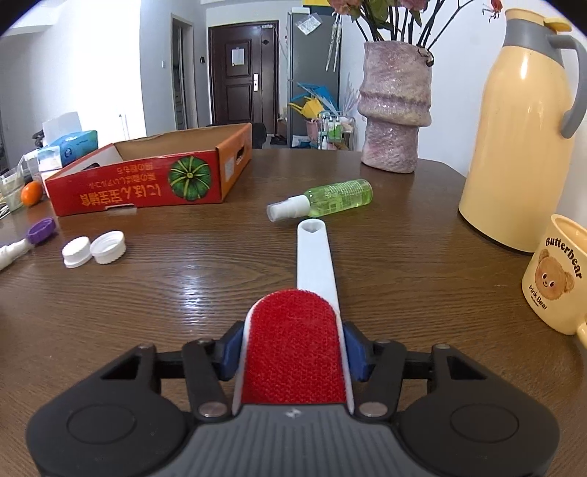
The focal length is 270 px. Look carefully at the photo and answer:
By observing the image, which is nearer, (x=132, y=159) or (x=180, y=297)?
(x=180, y=297)

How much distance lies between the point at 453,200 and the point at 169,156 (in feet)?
1.306

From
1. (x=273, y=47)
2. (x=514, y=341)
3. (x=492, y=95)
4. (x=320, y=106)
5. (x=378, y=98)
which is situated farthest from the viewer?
(x=273, y=47)

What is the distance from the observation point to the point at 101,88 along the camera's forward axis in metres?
1.816

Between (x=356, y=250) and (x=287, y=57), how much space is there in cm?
288.5

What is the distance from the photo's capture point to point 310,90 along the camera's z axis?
2080 millimetres

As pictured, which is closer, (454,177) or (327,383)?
(327,383)

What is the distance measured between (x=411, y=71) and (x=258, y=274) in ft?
1.279

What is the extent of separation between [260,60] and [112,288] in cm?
461.4

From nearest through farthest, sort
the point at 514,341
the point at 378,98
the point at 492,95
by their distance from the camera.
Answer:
the point at 514,341 → the point at 492,95 → the point at 378,98

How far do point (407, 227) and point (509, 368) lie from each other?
0.186 meters

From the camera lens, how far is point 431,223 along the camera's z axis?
0.953ft

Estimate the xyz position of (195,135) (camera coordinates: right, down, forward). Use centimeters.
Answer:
(-19.2, -25.0, 46.0)

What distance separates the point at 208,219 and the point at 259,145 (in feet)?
4.446

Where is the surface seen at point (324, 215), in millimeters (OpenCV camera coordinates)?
(30, -52, 280)

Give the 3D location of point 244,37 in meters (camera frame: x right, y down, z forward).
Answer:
(-0.793, -3.615, 3.152)

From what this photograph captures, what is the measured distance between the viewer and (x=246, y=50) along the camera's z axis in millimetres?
3301

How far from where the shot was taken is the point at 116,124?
209.5 centimetres

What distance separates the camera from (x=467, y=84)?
47.6cm

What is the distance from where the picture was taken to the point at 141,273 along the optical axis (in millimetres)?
214

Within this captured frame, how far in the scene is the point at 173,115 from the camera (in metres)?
2.766

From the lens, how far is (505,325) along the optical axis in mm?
164

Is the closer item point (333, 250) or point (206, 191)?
point (333, 250)
